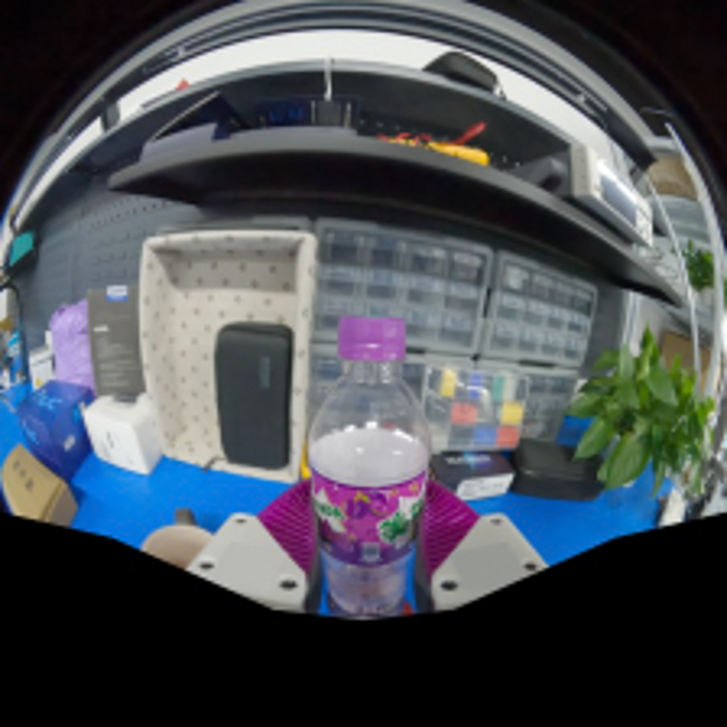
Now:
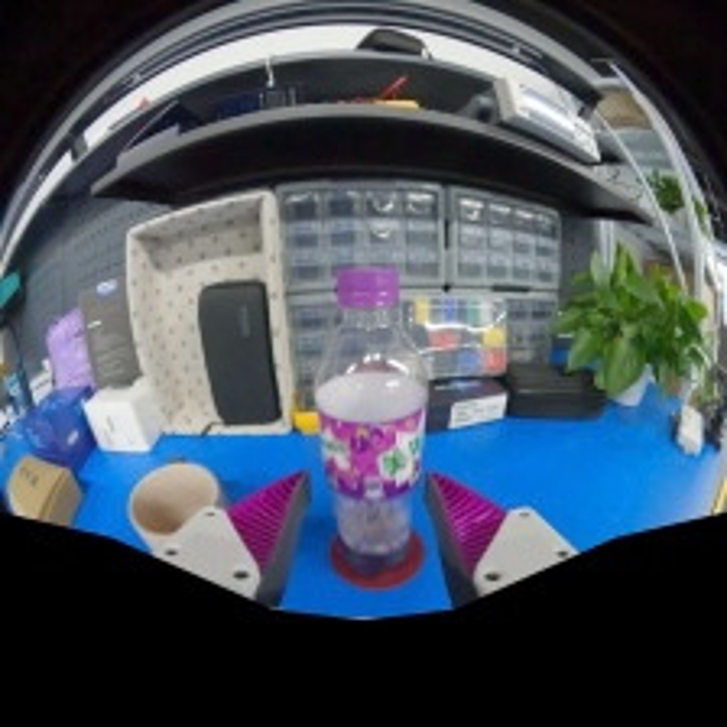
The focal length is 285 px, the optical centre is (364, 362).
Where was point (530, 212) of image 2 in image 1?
[571, 287]
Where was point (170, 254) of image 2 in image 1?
[190, 272]
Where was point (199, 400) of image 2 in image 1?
[204, 427]
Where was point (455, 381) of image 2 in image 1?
[467, 454]
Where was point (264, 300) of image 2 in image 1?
[289, 352]
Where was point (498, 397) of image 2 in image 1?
[505, 476]
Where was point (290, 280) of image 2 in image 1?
[317, 327]
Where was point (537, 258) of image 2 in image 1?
[568, 334]
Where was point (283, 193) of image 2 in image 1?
[324, 229]
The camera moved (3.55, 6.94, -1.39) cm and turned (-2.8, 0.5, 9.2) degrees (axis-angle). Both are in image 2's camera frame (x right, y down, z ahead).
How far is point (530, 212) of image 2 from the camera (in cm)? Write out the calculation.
Same point in image 1: (571, 287)
Lens distortion: too large to triangulate
Depth ≈ 42.5 cm
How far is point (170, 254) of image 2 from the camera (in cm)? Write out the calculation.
Same point in image 1: (190, 272)
Lens distortion: too large to triangulate
Depth ≈ 36.6 cm
